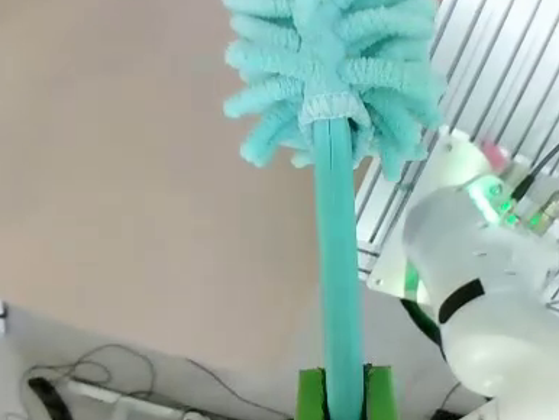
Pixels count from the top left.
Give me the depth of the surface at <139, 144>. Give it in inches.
Roughly 18.8 in from the viewpoint.
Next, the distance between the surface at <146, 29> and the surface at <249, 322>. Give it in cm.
It's about 32.7 cm.
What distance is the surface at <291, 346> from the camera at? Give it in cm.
The depth is 59.1 cm.
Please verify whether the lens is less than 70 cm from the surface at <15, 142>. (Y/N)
Y
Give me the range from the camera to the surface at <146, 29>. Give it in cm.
Estimated at 42.4 cm.
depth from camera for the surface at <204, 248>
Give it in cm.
Roughly 53.0 cm.
